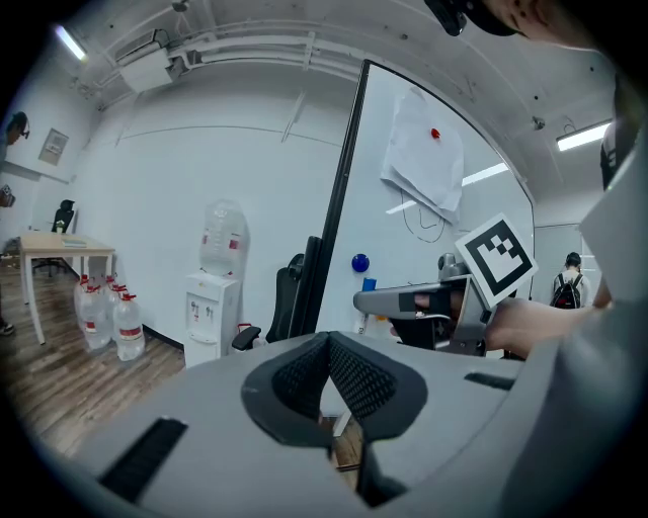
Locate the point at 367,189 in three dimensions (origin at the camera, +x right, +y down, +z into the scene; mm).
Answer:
(70, -116, 242)

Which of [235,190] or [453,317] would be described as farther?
[235,190]

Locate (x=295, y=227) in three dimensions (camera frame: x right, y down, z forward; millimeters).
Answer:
(-229, -234, 1124)

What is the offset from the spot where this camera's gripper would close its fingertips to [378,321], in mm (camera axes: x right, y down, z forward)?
(85, 58, 140)

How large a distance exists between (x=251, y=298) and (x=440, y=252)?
117.7 cm

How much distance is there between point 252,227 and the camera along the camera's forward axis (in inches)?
42.26

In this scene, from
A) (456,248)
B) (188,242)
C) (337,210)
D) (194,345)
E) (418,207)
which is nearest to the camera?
(456,248)

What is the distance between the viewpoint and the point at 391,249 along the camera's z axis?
0.826 feet

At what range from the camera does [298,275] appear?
0.219 metres

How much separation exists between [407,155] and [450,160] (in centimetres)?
15.3

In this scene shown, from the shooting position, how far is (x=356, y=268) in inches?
9.14

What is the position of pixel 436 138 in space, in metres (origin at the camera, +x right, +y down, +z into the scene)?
(0.278, -0.300, 0.271)

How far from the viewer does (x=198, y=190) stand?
999mm

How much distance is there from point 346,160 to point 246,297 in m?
1.149

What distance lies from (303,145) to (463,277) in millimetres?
1464

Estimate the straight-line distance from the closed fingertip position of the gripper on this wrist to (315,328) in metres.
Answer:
0.138

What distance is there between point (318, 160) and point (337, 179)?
1155 millimetres

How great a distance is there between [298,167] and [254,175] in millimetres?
357

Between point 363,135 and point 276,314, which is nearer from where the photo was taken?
point 363,135

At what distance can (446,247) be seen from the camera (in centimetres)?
27.6

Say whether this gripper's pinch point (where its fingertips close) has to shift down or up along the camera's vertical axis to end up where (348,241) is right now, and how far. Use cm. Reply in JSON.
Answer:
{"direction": "up", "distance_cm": 8.0}

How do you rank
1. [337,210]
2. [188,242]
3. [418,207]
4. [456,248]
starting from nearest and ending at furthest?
[456,248], [337,210], [418,207], [188,242]

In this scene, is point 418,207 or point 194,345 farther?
point 194,345

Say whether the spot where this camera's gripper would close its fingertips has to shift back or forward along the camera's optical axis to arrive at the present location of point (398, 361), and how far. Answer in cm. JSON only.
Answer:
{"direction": "back", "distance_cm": 4.7}

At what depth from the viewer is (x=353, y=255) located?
0.240 metres

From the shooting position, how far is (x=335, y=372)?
9.2cm

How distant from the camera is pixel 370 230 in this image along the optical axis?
0.800ft
